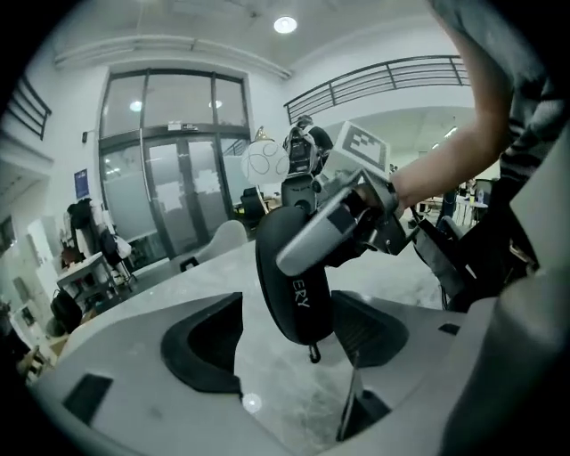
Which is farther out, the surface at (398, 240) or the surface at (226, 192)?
surface at (226, 192)
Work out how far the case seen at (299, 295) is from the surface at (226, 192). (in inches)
130.7
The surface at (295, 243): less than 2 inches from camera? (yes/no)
no
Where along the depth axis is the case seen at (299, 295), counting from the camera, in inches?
4.2
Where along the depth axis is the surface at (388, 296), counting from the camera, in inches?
8.5
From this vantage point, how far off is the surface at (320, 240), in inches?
4.1
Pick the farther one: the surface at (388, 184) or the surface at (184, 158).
surface at (184, 158)
